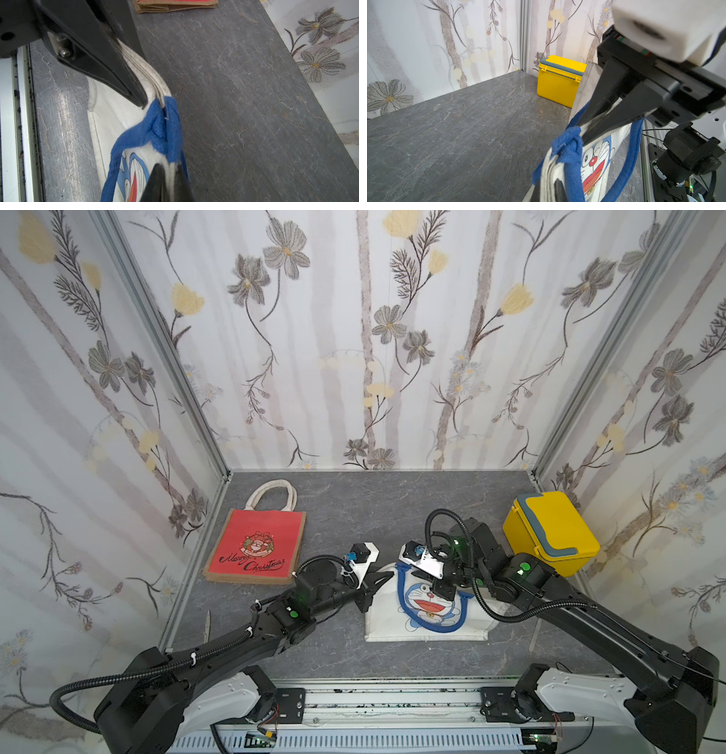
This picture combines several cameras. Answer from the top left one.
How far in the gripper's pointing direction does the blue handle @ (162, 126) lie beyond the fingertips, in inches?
0.4 in.
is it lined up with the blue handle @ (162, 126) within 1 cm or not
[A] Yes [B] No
B
